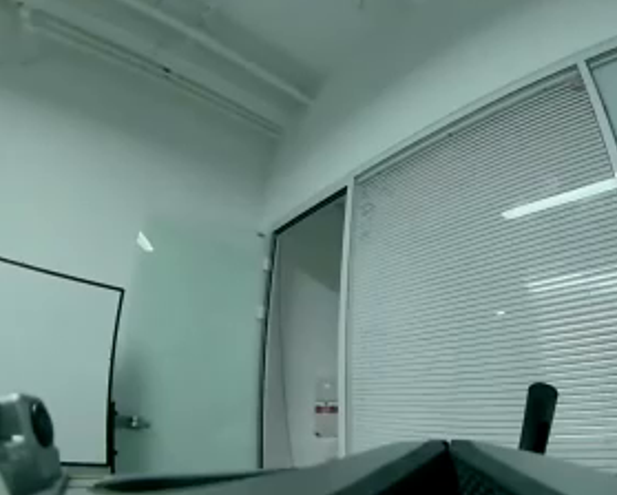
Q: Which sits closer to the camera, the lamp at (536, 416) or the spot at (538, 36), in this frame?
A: The lamp at (536, 416), it seems.
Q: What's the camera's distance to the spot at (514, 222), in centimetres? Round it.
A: Estimated at 95 cm.
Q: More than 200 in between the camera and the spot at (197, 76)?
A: No.
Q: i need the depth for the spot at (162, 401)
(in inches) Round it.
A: About 76 in.
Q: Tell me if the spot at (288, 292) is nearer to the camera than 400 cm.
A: Yes.
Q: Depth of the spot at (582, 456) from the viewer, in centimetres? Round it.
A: About 56 cm from the camera.
